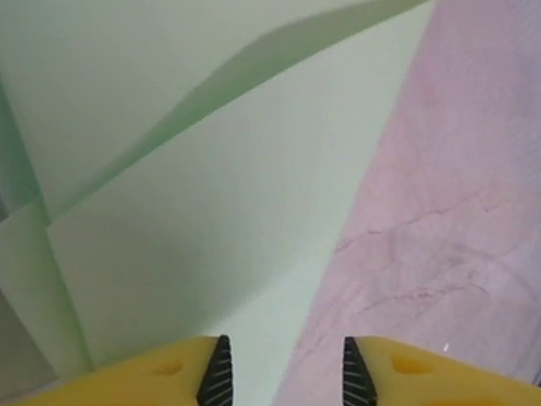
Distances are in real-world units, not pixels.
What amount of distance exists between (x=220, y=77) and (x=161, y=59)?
13mm

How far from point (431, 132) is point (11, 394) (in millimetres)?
141

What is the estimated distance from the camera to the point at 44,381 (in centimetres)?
9.8

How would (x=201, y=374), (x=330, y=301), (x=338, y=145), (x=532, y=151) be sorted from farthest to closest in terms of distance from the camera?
(x=532, y=151) > (x=330, y=301) > (x=338, y=145) > (x=201, y=374)

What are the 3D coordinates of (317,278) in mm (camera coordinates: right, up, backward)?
(12, -18, -146)

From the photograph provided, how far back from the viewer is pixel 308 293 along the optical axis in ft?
0.474

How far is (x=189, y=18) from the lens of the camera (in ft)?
0.315

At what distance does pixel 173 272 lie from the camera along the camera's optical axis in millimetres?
104

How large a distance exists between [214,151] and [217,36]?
2.1 cm

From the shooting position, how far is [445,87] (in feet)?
0.613

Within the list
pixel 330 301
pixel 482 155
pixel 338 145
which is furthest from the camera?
pixel 482 155

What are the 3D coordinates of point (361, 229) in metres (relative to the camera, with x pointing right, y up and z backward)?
(0.026, -0.007, -0.165)

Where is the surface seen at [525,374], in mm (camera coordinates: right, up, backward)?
(143, -95, -329)

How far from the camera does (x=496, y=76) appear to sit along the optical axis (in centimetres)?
21.7

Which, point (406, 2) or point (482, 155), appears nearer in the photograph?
point (406, 2)

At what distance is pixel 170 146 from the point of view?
98 millimetres

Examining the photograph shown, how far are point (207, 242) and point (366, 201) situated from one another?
67mm

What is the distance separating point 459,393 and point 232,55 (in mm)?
67

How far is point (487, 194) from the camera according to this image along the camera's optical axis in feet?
0.764

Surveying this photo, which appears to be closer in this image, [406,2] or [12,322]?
[12,322]

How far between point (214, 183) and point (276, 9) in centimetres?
3.6

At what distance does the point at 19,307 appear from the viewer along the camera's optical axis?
0.089 metres
